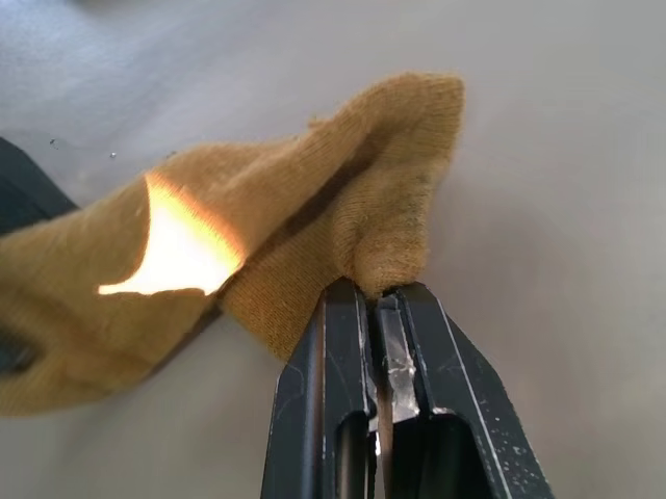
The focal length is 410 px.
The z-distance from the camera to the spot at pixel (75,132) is 6.5 inches.
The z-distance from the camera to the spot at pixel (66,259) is 3.3 inches.
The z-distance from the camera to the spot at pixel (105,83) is 7.0 inches.
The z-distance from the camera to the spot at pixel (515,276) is 3.8 inches.
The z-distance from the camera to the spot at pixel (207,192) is 3.5 inches.
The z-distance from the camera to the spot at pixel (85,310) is 3.5 inches.
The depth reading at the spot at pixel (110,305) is 3.5 inches.
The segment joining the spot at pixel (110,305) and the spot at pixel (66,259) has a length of 0.5 inches.
